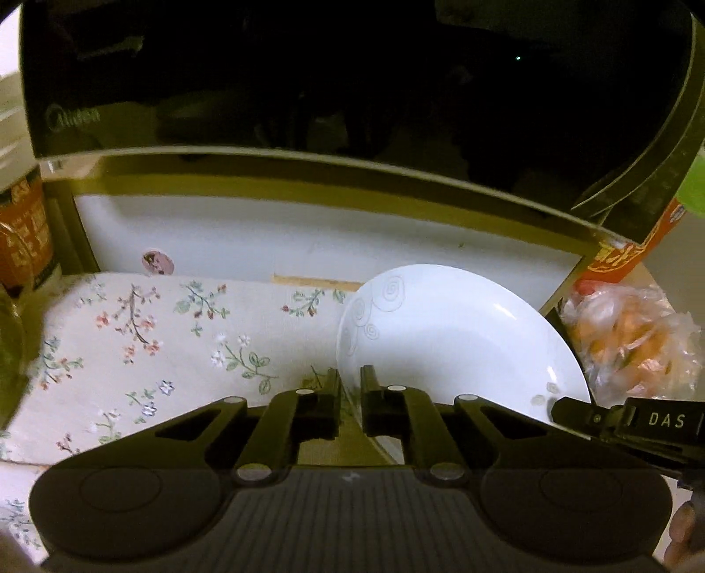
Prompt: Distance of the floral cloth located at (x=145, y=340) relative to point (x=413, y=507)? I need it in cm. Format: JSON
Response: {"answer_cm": 20}

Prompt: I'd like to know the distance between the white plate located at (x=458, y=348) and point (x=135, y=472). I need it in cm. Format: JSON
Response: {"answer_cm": 20}

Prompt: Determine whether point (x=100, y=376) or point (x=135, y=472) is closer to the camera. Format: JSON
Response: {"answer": "point (x=135, y=472)"}

